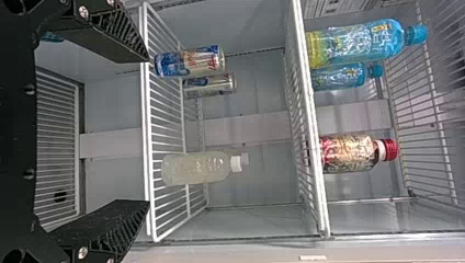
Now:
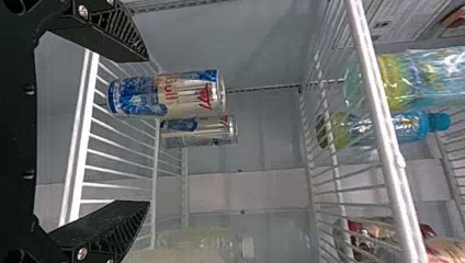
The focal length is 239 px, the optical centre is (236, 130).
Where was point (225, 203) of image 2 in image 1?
[231, 138]
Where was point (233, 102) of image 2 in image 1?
[232, 63]
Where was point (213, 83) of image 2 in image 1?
[216, 54]
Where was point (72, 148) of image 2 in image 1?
[142, 95]
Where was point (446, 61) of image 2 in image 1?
[348, 35]
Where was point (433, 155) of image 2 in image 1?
[384, 96]
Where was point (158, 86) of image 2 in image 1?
[183, 57]
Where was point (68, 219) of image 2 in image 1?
[147, 131]
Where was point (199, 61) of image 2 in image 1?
[205, 35]
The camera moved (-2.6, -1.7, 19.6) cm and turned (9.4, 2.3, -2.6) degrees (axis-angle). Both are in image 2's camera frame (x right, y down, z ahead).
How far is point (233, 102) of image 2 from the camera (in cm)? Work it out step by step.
In image 1: (232, 63)
Lens distortion: small
Corrected for the turn = (232, 63) rotated by (-9.4, -2.3, 2.6) degrees = (225, 103)
Shift in x = 225 - 233 = -8 px, too small to triangulate
Estimated depth ≈ 59.5 cm
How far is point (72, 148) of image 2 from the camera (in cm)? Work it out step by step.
In image 1: (142, 95)
Lens distortion: small
Corrected for the turn = (142, 95) rotated by (-9.4, -2.3, 2.6) degrees = (133, 130)
Shift in x = 133 - 72 = 61 px
Pixels from centre = 133 - 236 = -103 px
Depth = (focal length * move right - pixels from centre * move ahead) / shift = (239 * (-2.6) - (-103) * 19.6) / 61 = (-621.4 - (-2018.8)) / 61 = 1397.4 / 61 = 22.9 cm
